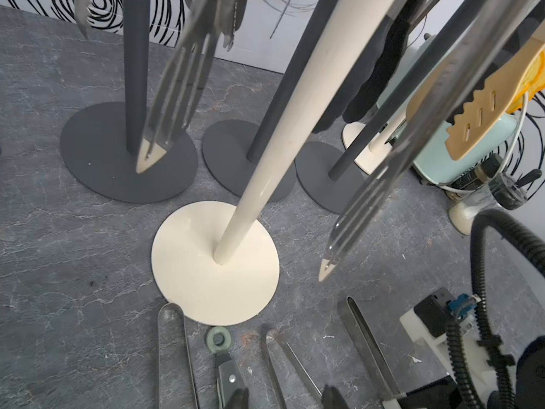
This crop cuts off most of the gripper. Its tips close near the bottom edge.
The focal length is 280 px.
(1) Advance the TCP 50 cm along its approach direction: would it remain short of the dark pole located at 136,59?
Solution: No
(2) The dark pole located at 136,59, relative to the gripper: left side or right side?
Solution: Left
